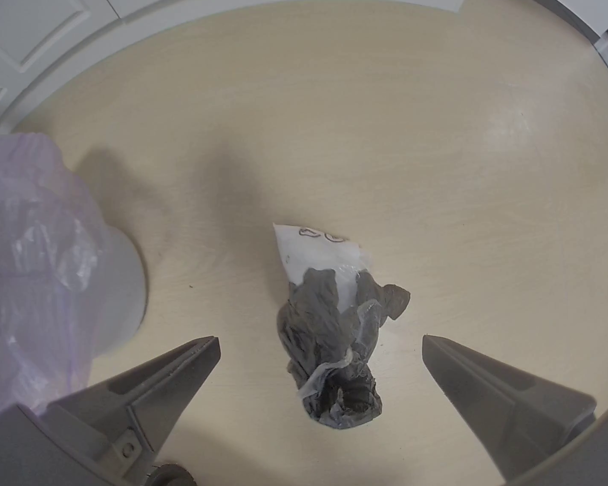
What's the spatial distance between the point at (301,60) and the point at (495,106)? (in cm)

37.1cm

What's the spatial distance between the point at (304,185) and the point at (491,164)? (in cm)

30.6cm

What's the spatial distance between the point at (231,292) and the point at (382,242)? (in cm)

19.9cm

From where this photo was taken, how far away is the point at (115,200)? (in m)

0.288m

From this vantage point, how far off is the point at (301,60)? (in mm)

298mm

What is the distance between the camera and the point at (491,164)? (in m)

0.271m

